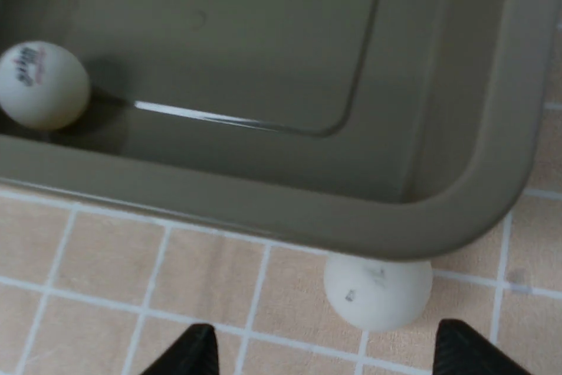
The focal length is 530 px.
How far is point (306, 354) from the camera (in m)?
0.211
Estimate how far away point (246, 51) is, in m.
0.252
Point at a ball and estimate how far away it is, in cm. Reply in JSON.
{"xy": [40, 77], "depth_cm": 22.0}
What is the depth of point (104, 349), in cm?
22.5
